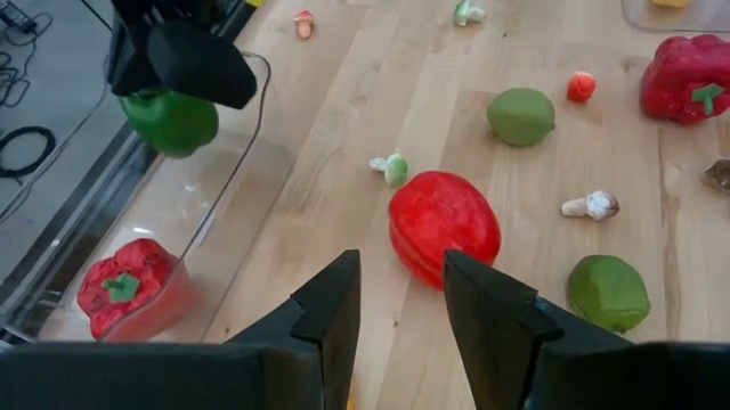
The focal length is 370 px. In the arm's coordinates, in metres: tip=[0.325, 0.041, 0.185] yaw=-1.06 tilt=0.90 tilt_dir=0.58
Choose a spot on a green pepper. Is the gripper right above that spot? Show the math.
Green pepper: pixel (172, 122)
Going straight down, the gripper lands at: (407, 370)
Error right in the image ~ -0.180 m
Error up in the image ~ 0.175 m
Image right, in the arm's axes = (cos(yaw), sin(yaw)) = (cos(-1.06), sin(-1.06)) = (0.489, -0.872)
Image up, in the arm's axes = (-sin(yaw), cos(yaw)) = (0.872, 0.489)
Move = error right * image right + error up * image up = -0.180 * (0.489, -0.872) + 0.175 * (0.872, 0.489) = (0.065, 0.243) m
Goal = tip + move = (0.325, 0.041) + (0.065, 0.243) = (0.390, 0.284) m
Length of the move = sqrt(0.065**2 + 0.243**2) = 0.252 m
Lined up (within 0.02 m)? 0.252 >= 0.02, so no
